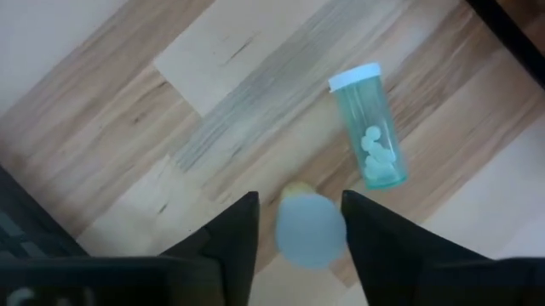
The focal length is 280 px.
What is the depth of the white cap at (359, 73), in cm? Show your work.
Real size ≈ 2.5 cm
Endpoints: (330, 84), (380, 67)
Apparent size = √((380 - 330)² + (84 - 67)²) = 53 px
Depth = focal length × real size / apparent size = 280 × 2.5 / 53 = 13.2 cm
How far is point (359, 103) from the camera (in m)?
0.143
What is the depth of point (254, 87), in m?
0.157
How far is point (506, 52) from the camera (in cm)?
15.6
